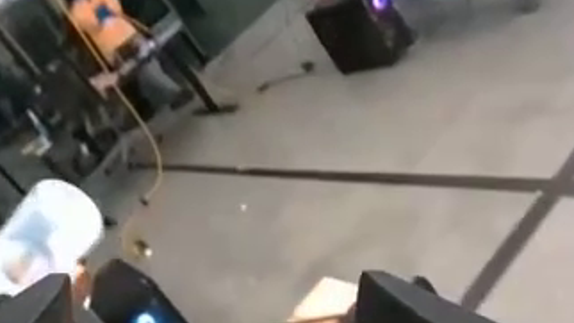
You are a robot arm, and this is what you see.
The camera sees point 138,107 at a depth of 182 in.
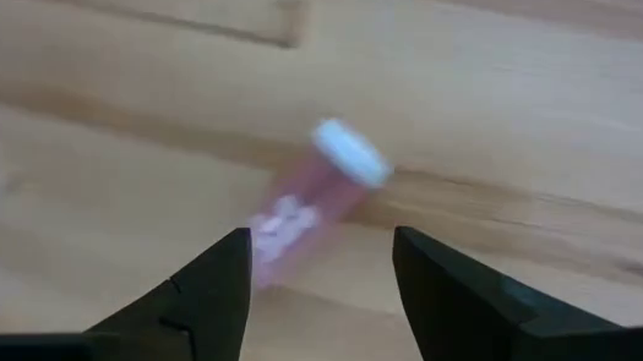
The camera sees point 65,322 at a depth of 7 in.
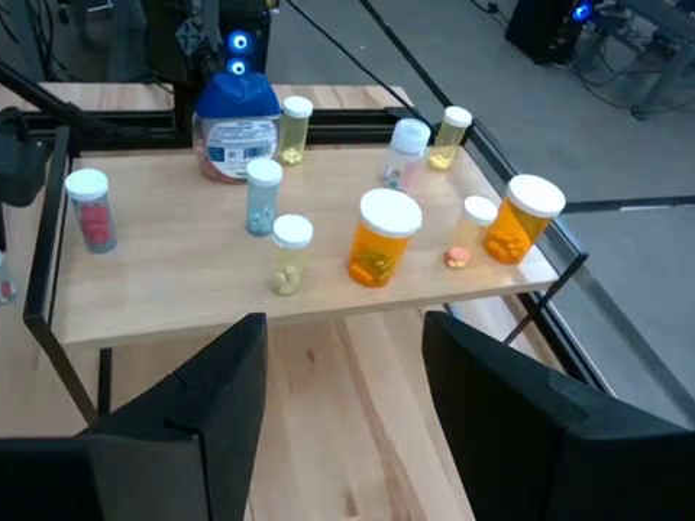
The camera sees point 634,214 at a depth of 91 in.
